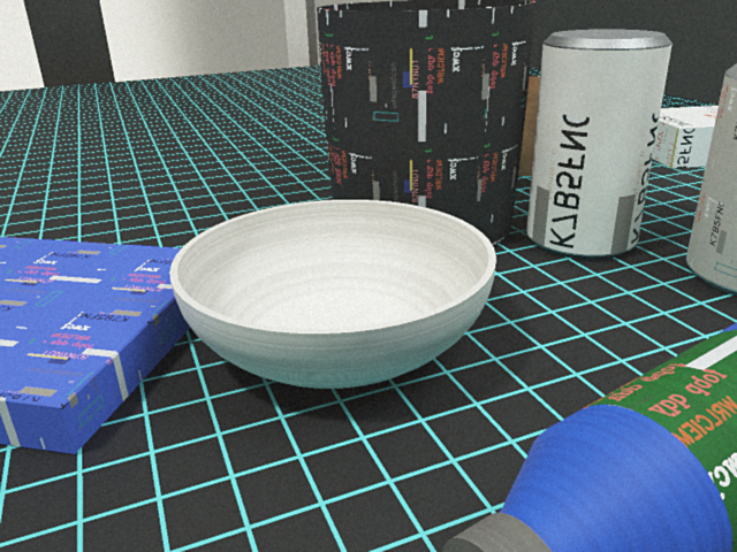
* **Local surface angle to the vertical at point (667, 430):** 78 deg
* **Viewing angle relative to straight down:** 64 deg
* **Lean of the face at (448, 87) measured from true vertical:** 1 deg
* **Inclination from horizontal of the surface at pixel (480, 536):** 22 deg
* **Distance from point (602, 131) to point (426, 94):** 0.10 metres
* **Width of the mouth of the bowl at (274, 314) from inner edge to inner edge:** 0.13 metres
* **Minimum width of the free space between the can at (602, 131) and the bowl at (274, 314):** 0.08 metres
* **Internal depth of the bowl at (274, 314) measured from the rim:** 0.04 metres
